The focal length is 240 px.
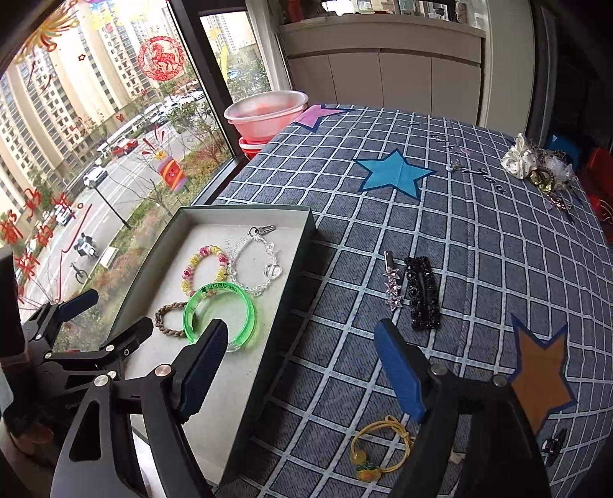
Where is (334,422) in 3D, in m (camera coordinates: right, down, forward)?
(0.028, 0.131, 0.159)

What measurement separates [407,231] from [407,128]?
28.7cm

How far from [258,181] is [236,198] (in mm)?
48

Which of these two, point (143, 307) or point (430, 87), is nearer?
point (143, 307)

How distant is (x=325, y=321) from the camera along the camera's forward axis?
0.213 metres

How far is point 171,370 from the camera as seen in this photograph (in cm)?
7.2

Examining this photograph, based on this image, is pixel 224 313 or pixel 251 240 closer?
pixel 224 313

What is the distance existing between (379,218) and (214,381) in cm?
25.5

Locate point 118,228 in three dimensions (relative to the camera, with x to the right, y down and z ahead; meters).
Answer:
(-0.710, -0.130, 0.718)

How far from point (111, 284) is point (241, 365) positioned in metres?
0.886

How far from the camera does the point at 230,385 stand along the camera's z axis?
7.51 inches

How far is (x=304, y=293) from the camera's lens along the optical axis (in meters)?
0.235

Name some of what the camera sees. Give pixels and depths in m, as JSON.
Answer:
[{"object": "blue checked cloth", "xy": [459, 230], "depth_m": 0.232}]

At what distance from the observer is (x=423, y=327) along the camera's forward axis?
0.604ft

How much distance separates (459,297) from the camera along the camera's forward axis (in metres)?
0.190

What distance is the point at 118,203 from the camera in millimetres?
690

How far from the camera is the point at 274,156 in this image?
40.3cm
